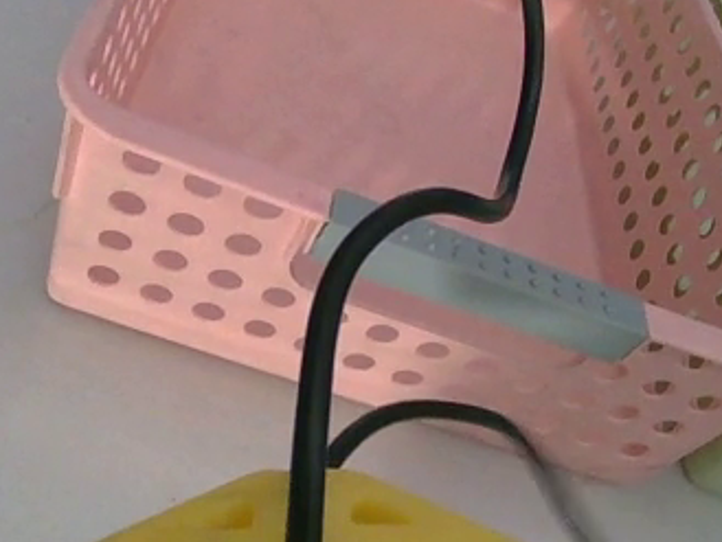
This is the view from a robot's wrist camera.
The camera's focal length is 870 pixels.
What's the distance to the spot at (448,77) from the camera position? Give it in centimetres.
38.8 cm
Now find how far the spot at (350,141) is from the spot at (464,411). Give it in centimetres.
12.4 cm
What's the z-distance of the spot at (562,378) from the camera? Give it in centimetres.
23.5 cm
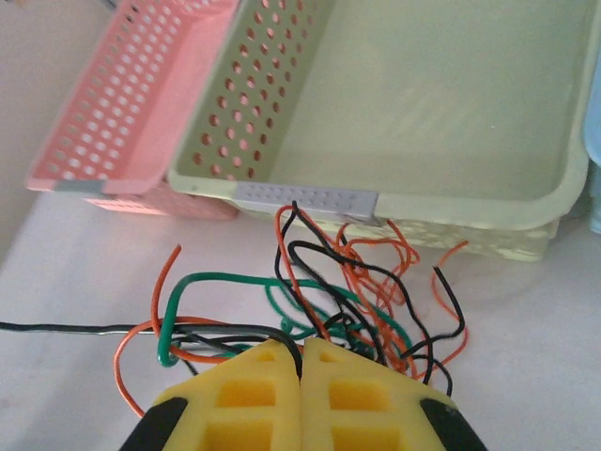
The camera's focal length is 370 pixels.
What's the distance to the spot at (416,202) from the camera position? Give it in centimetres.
13.7 cm
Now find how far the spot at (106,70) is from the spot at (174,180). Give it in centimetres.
25.8 cm
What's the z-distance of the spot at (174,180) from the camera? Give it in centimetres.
22.3 cm
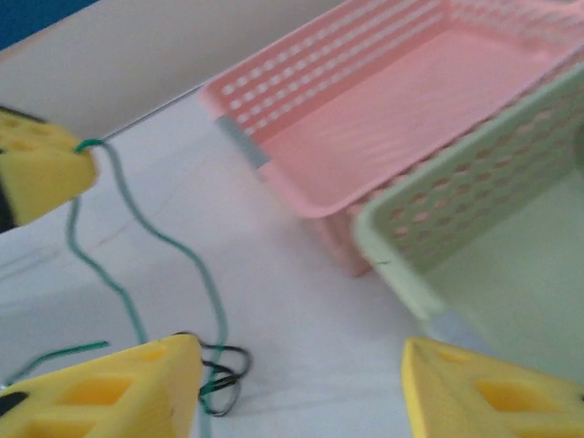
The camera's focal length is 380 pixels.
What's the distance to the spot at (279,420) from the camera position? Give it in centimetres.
21.7 cm
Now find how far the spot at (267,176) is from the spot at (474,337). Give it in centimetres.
14.2 cm
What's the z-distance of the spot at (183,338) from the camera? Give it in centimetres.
8.6 cm
